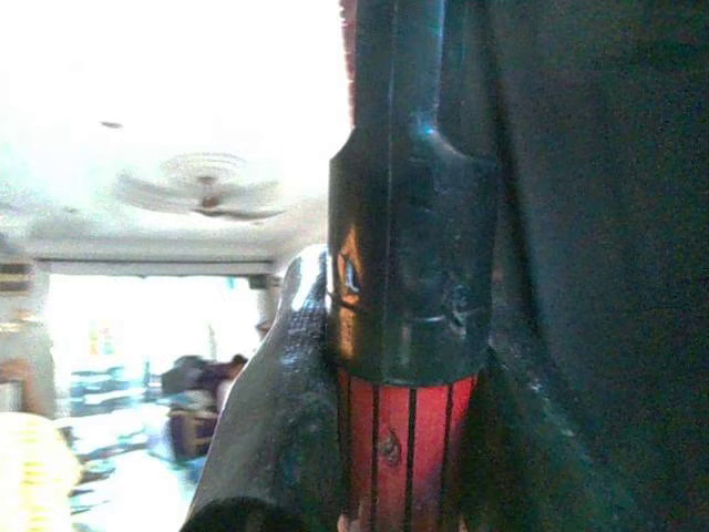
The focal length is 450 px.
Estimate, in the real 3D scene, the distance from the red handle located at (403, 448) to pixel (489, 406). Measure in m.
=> 0.013 meters
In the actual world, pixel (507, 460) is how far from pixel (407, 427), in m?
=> 0.013 meters
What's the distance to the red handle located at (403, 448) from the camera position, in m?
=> 0.063 meters
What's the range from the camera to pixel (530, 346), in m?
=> 0.065 meters
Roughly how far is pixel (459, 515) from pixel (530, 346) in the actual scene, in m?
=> 0.029 meters
